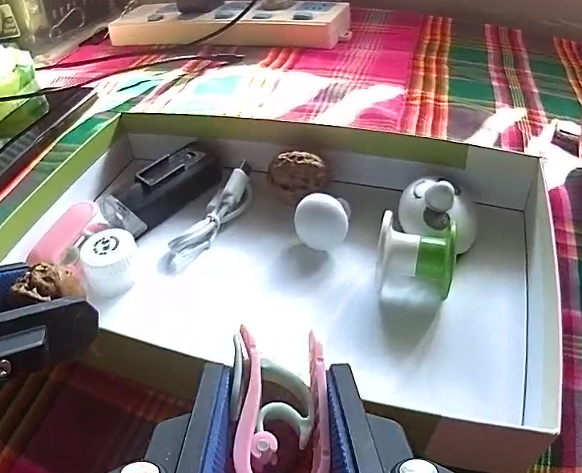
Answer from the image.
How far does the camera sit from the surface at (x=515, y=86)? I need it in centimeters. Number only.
35.6
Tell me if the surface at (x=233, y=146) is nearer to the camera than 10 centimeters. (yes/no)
No
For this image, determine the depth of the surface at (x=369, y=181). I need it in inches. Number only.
10.1
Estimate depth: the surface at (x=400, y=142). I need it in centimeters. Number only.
23.7
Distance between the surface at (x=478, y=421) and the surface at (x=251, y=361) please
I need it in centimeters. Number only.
6.6
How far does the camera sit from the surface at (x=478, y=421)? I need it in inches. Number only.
4.8
